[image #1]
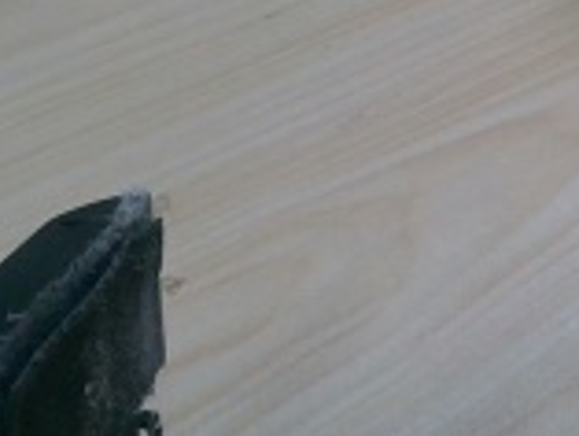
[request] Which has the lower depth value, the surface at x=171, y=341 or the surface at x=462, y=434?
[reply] Out of the surface at x=171, y=341 and the surface at x=462, y=434, closest to the camera is the surface at x=462, y=434.
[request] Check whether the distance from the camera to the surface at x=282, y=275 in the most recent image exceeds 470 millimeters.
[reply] nope
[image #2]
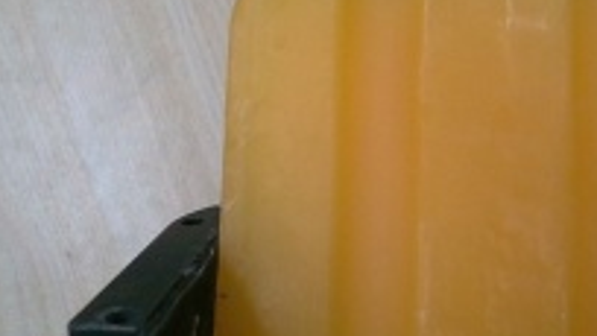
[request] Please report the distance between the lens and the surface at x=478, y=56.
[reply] The surface at x=478, y=56 appears at a camera distance of 77 millimeters.
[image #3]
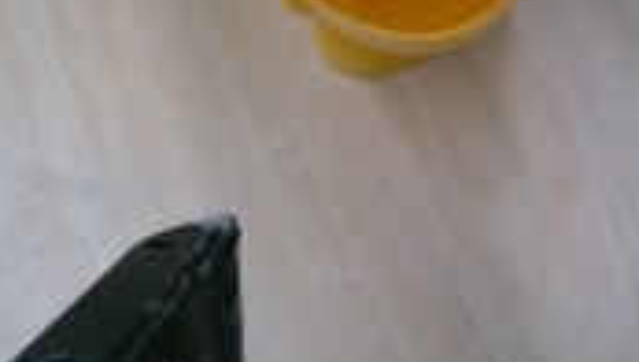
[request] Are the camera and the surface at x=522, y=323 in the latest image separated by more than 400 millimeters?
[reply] nope
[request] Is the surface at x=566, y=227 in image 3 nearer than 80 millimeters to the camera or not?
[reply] nope
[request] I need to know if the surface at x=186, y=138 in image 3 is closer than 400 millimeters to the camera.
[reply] yep
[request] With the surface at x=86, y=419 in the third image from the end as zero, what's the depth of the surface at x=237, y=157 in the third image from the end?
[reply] The surface at x=237, y=157 in the third image from the end sits deeper in the scene than the surface at x=86, y=419 in the third image from the end, by 145 millimeters.
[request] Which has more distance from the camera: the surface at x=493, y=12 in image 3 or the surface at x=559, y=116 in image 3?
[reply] Of the two, the surface at x=559, y=116 in image 3 and the surface at x=493, y=12 in image 3, the farther is the surface at x=559, y=116 in image 3.
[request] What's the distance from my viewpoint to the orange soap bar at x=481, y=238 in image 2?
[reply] The distance from the camera to the orange soap bar at x=481, y=238 in image 2 is 74 millimeters.
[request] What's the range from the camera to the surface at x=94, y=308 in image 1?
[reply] The photo places the surface at x=94, y=308 in image 1 at a depth of 81 millimeters.
